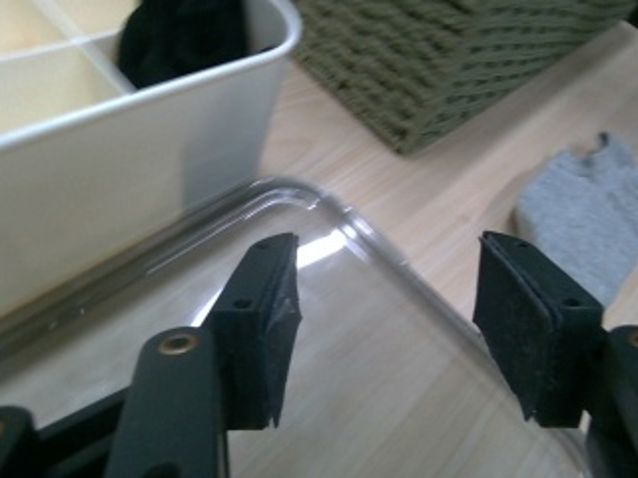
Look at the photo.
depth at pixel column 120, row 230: 17 centimetres
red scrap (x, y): no red scrap visible
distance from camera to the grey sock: 25 centimetres
